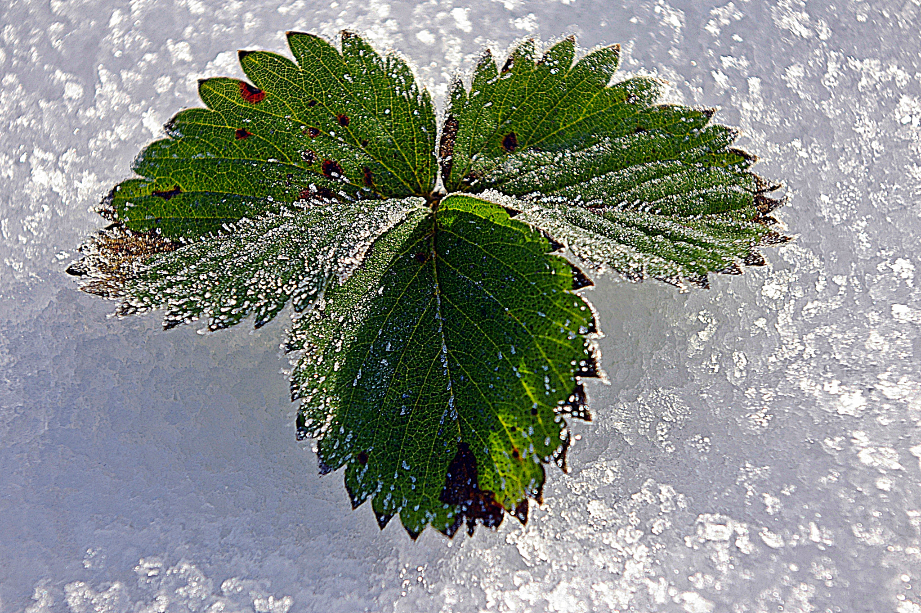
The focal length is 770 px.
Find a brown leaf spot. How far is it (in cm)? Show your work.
Location: (469, 493)
Endpoints: (458, 443), (484, 525)
Apparent span = √((484 − 458)² + (525 − 443)²) = 86 px
Real span ≈ 1.0 cm
Depth = focal length × real span / apparent span = 770 × 1.0 / 86 = 9.0 cm
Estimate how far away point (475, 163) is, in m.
0.101
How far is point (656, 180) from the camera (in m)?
0.100
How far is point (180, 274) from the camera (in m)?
0.098
